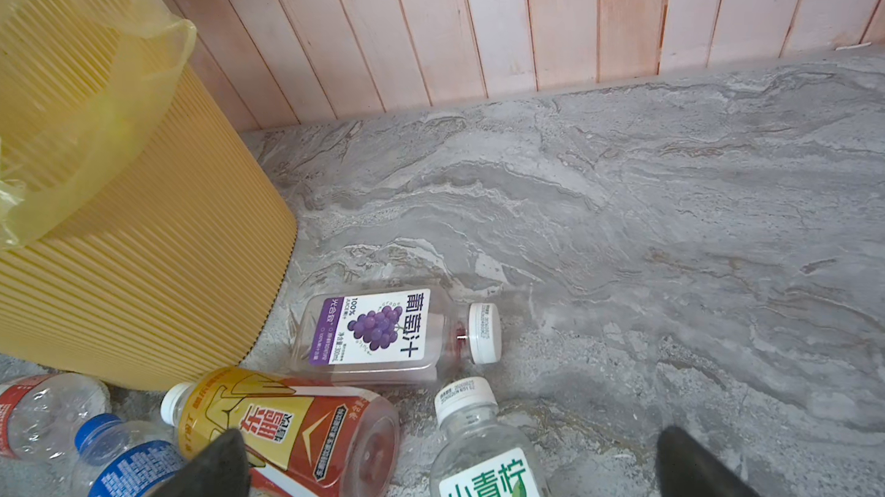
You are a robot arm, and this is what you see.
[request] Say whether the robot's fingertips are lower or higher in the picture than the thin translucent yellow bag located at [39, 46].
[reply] The robot's fingertips are lower in the picture.
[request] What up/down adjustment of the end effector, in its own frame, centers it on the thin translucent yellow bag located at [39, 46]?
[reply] You'd move 6.6 cm up.
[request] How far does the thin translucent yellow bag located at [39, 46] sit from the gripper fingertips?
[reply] It measures 27.0 cm.
